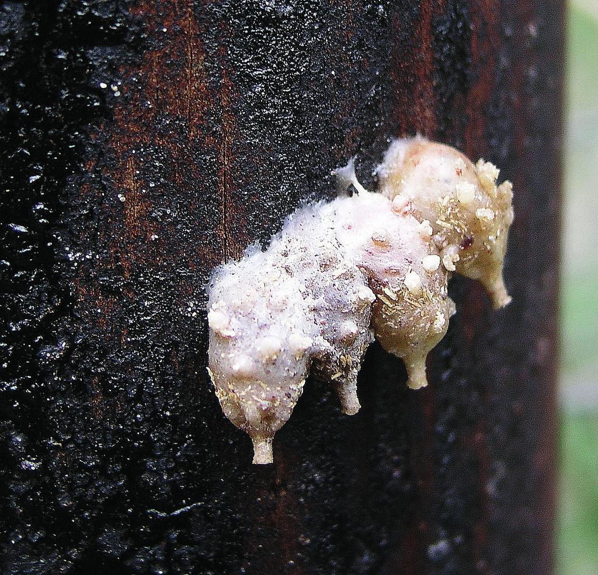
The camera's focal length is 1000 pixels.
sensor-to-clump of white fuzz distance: 10.0 cm
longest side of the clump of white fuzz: 3.6 cm
